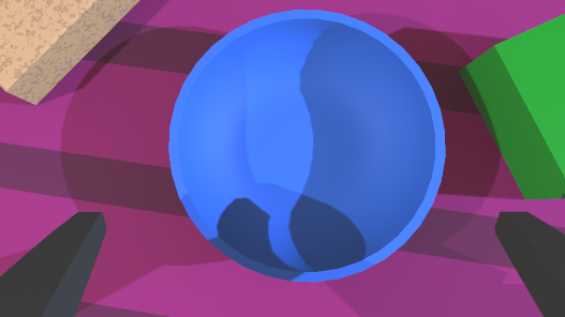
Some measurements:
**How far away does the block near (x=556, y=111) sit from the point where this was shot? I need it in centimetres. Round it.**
14 centimeters.

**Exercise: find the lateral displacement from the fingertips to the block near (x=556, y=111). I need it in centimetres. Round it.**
8 centimeters right.

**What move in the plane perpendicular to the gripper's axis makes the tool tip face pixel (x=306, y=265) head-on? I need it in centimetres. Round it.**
0 centimeters right; 3 centimeters down.

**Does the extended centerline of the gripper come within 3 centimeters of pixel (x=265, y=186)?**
Yes.

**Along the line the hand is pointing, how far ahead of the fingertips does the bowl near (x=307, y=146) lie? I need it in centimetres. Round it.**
5 centimeters.

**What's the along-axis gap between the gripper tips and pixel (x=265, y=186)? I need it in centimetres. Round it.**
4 centimeters.

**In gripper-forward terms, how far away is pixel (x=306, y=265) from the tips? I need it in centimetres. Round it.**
1 centimeter.

